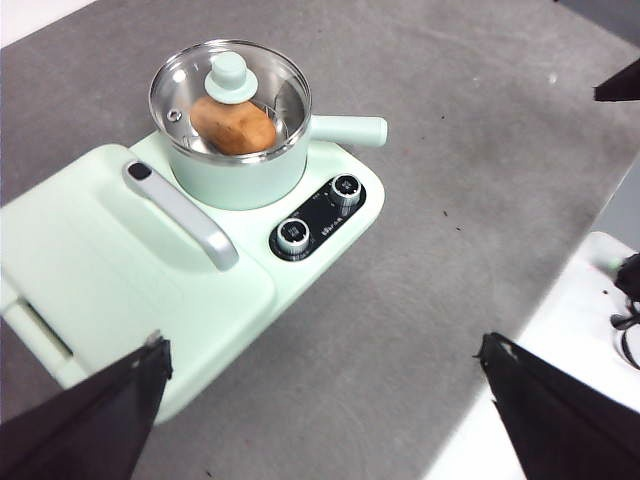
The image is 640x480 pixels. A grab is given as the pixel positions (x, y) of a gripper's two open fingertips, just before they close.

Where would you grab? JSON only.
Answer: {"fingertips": [[163, 233], [201, 203]]}

